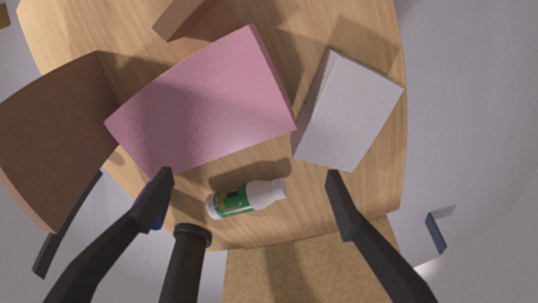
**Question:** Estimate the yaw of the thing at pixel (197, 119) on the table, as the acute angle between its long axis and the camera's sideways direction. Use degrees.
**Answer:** 24 deg.

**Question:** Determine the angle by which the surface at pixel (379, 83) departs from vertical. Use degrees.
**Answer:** 90 deg.

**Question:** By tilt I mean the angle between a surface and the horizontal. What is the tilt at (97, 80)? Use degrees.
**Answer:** 90 deg.

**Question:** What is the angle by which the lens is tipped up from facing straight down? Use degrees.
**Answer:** 37 deg.

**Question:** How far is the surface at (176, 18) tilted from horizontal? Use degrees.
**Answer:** 0 deg.

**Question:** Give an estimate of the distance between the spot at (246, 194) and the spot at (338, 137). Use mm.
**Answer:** 147 millimeters.

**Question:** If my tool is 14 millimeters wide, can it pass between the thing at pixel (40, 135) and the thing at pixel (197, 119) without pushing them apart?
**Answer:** No.

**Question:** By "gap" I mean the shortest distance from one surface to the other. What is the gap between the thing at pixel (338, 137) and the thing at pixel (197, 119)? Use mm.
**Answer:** 12 millimeters.

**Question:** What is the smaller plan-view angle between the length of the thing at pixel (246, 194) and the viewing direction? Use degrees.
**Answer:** 66 deg.

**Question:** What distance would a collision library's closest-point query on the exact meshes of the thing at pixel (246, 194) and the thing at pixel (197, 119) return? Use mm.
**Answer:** 79 millimeters.

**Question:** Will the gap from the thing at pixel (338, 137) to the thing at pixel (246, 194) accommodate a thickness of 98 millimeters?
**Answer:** No.

